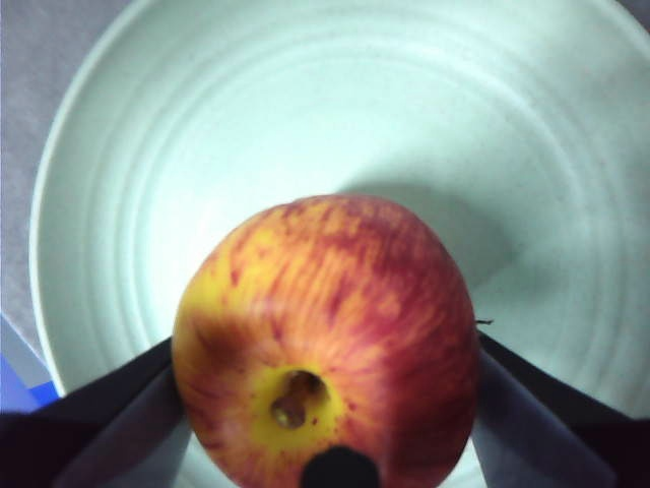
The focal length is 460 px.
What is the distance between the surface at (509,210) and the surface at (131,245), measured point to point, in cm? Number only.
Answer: 12.0
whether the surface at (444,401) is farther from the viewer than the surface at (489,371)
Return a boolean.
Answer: False
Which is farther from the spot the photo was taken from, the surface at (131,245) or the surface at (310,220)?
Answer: surface at (131,245)
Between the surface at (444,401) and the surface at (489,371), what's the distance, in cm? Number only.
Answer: 2.7
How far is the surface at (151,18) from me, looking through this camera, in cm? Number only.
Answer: 13.4
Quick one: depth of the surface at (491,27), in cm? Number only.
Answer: 12.3
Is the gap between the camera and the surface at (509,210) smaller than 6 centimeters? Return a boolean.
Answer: False
